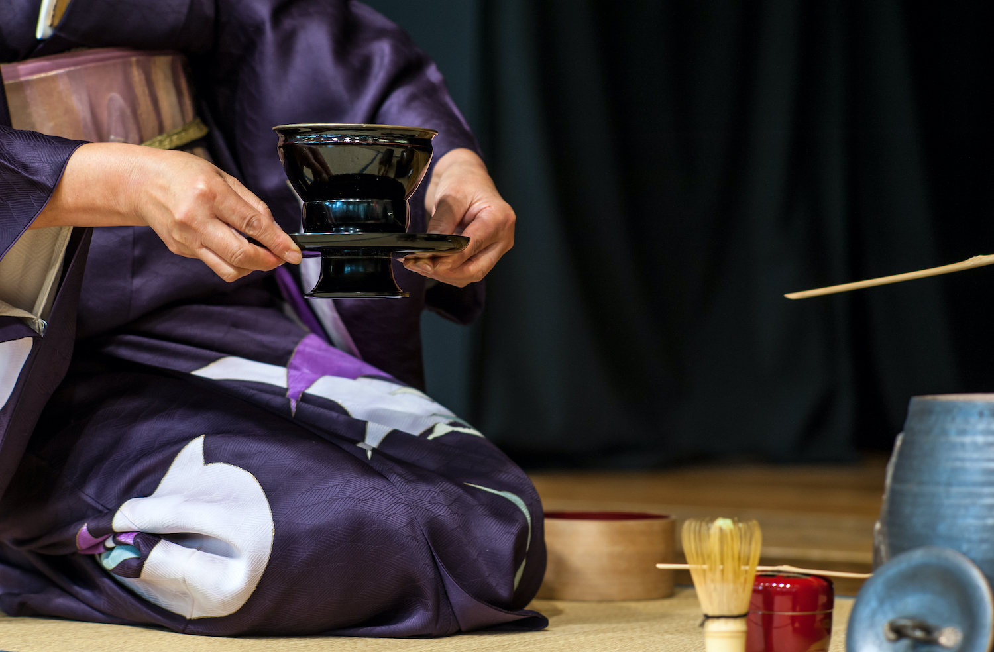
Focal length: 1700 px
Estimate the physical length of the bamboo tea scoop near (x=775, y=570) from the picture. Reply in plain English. I'd guess 0.17 meters.
